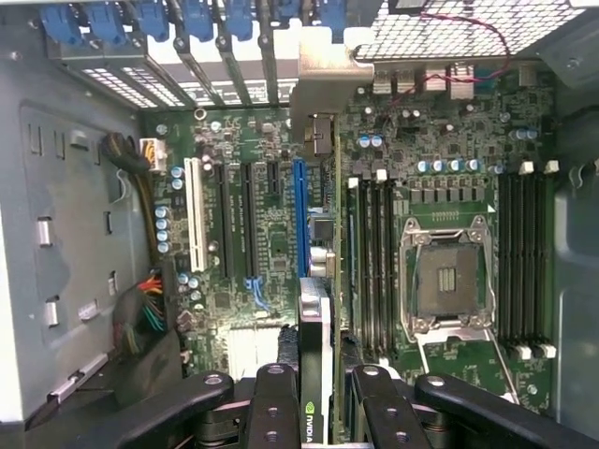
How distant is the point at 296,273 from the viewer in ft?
0.971

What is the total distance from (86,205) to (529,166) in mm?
305

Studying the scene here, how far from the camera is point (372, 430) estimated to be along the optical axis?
7.6 cm

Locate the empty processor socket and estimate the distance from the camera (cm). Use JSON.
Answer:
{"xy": [449, 277], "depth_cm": 29.9}

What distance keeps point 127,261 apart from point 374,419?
222 millimetres

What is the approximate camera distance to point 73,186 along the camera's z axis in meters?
0.196

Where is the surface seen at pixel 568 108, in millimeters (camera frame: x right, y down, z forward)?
(204, -91, 276)

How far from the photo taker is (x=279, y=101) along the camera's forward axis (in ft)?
0.911

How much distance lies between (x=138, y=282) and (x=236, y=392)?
17.7cm

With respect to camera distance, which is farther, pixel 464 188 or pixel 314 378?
pixel 464 188

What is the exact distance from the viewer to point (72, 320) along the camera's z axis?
0.189m

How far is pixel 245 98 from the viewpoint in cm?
26.4

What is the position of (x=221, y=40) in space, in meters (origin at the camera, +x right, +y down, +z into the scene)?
(-0.037, -0.090, 0.175)

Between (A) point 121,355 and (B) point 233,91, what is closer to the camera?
(A) point 121,355

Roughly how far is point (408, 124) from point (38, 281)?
0.261 meters

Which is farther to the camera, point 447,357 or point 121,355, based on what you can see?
point 447,357

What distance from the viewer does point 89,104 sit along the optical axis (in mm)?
213

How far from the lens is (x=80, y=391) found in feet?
0.590

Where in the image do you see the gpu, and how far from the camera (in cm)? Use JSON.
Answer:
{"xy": [316, 314], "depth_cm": 13.4}
